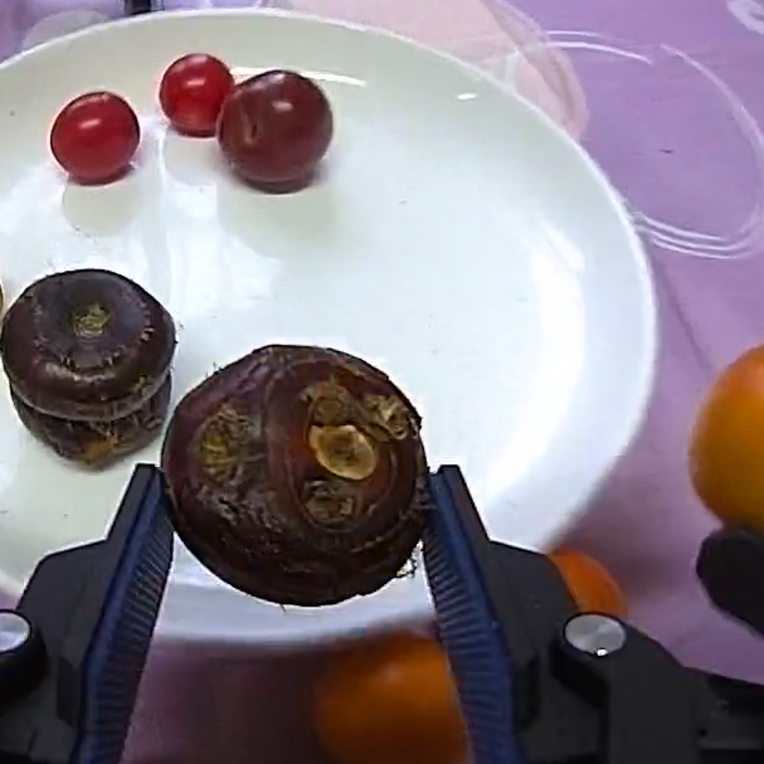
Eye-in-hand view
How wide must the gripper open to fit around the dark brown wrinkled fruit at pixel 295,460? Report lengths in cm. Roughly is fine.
Approx. 4 centimetres
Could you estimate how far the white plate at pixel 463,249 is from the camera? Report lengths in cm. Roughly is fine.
Approx. 27 centimetres
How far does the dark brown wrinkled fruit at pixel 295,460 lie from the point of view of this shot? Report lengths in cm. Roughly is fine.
Approx. 11 centimetres
